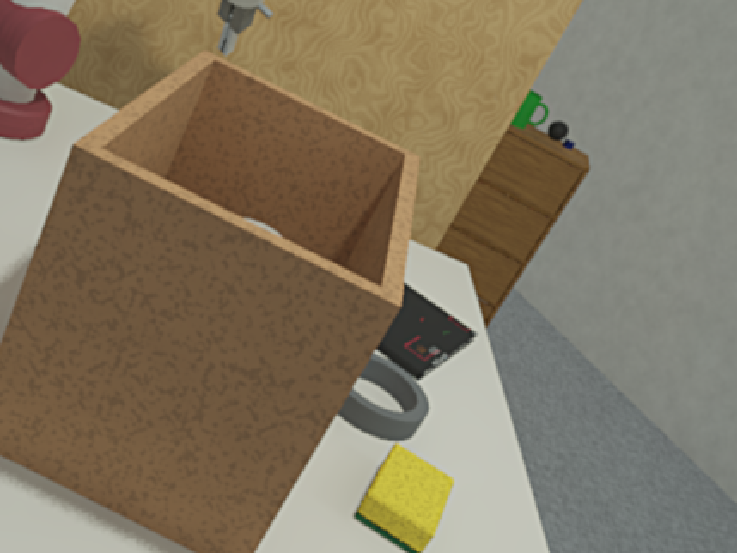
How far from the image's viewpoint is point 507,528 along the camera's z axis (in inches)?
31.57

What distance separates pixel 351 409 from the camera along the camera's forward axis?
81.5 centimetres

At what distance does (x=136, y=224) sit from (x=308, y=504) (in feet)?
0.935

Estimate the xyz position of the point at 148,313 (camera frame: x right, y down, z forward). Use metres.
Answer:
(-0.127, 0.021, 0.533)

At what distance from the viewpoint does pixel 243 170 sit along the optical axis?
31.40 inches

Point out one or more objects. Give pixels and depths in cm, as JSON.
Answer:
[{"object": "sponge", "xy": [406, 500], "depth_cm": 71.5}]

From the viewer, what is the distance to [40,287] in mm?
533

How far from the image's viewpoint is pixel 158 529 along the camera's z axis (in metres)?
0.594

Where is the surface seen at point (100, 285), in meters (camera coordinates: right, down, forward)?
(-0.155, 0.005, 0.529)

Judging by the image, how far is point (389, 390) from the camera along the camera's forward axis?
2.939ft

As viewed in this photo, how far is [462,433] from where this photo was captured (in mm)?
901

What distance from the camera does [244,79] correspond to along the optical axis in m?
0.767

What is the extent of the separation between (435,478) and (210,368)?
0.282m
